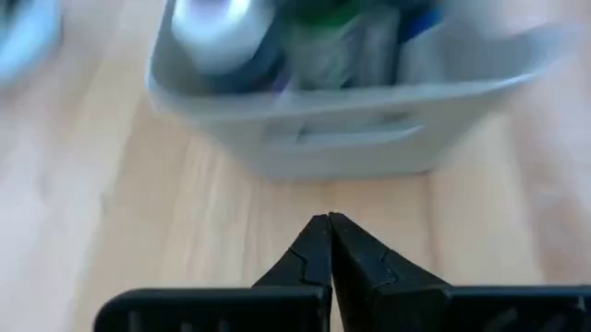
Seen from the camera, the point at column 194, row 207 lies at a depth of 16.7 cm.
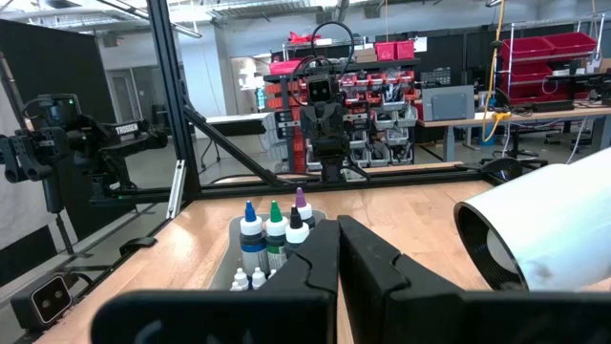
Seen from the camera, the point at column 150, row 100 lies at a depth of 479.6 cm.
